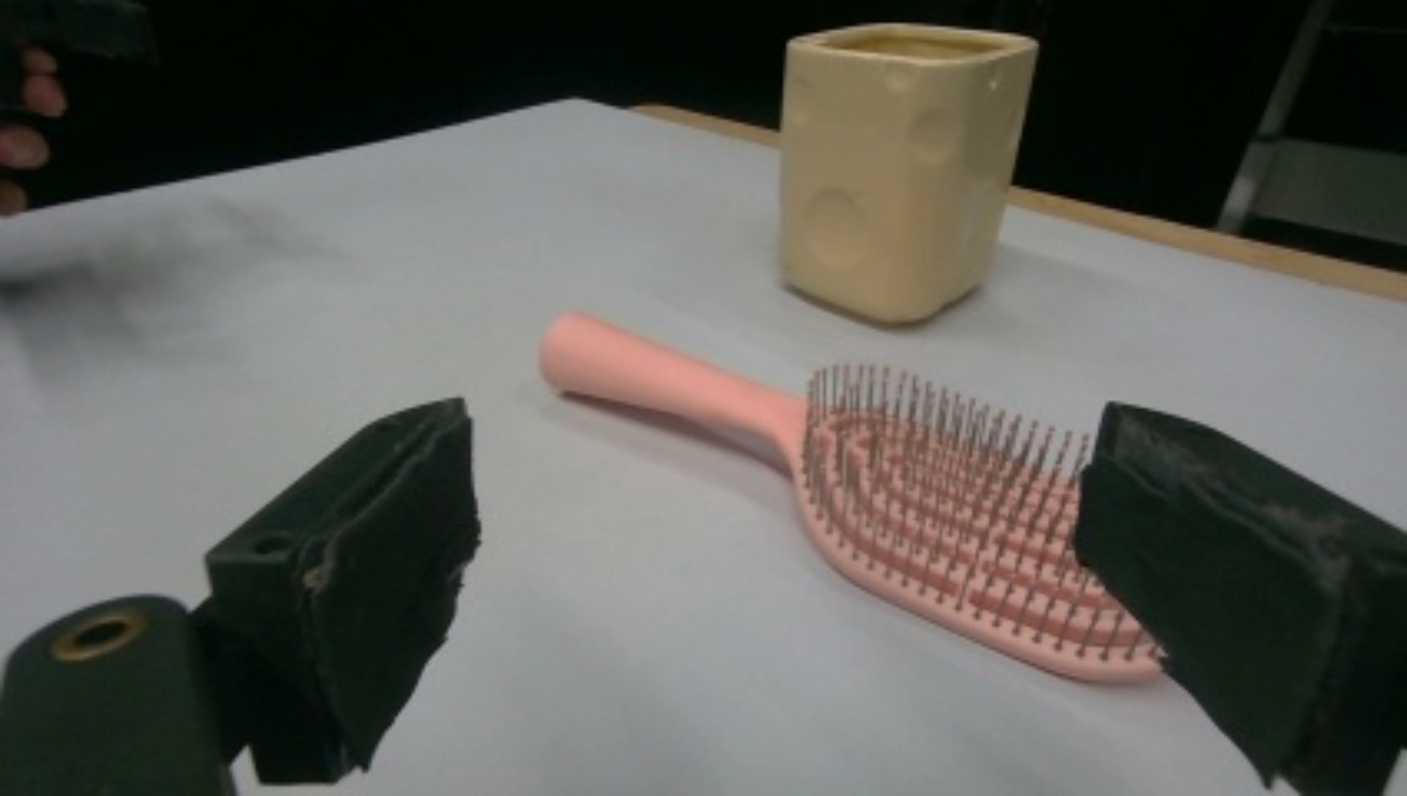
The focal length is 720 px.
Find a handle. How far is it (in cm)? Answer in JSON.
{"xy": [598, 359], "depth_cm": 25.2}
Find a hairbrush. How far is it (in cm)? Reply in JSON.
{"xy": [934, 479], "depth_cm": 20.2}
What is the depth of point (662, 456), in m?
0.247
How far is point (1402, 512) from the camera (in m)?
0.217
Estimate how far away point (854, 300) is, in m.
0.313
